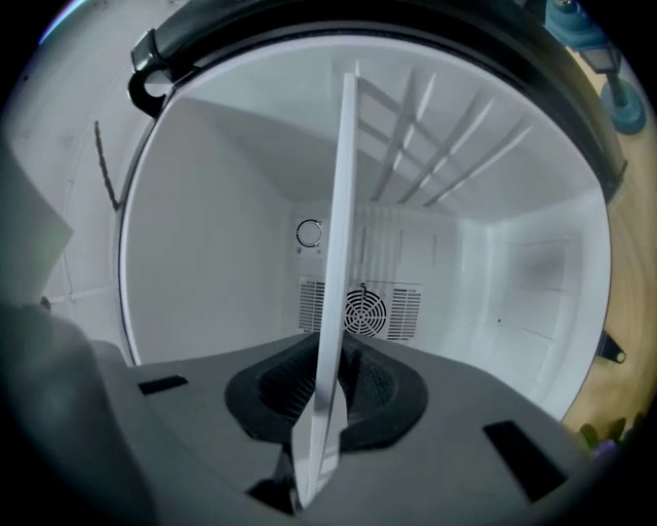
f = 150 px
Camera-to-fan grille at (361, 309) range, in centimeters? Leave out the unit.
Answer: 24.5
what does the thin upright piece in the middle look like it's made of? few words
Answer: white plastic, by the look of it
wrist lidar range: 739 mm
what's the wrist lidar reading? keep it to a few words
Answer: 739 mm
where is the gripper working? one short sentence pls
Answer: It's at the opening of a white, box-like compartment with vents at the back, like a mini fridge or cooler.
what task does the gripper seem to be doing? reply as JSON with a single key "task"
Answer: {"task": "handling an upright white panel in an open compartment"}
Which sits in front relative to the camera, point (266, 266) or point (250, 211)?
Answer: point (250, 211)
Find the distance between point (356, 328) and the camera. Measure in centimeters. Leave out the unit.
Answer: 24.5
